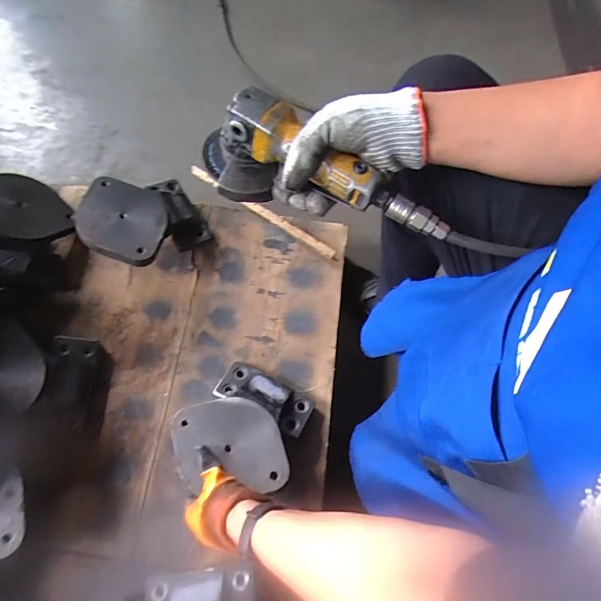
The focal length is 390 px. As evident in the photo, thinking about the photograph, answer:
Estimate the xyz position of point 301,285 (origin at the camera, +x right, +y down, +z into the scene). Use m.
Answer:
(0.002, -0.028, 0.708)

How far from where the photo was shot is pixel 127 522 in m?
0.571

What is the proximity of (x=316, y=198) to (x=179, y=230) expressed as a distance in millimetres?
361

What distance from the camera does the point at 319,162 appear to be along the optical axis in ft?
1.196

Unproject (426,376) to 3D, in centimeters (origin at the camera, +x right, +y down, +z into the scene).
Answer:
(15.2, 9.2, 46.9)

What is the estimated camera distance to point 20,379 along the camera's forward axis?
556mm

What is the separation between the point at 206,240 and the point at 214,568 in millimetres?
509

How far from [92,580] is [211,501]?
0.271 meters

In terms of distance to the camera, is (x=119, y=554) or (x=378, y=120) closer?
(x=378, y=120)

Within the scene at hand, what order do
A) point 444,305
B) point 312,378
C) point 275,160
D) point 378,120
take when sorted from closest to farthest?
point 378,120 < point 275,160 < point 444,305 < point 312,378

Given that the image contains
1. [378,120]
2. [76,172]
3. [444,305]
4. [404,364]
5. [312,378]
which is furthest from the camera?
[76,172]

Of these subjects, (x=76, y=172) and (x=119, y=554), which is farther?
(x=76, y=172)

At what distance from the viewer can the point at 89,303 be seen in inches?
26.19

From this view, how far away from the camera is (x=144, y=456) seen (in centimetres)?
60.6

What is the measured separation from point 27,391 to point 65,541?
8.50 inches

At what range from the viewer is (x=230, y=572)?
1.662 feet

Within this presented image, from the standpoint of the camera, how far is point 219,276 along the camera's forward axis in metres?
0.708

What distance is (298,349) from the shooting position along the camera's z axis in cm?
65.7

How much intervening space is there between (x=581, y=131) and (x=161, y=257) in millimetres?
616

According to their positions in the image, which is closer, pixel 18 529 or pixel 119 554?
pixel 18 529

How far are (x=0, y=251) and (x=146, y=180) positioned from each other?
43.9 cm

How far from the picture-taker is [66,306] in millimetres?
649

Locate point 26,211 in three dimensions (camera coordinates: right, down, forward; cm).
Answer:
(-46.4, -15.1, 65.9)
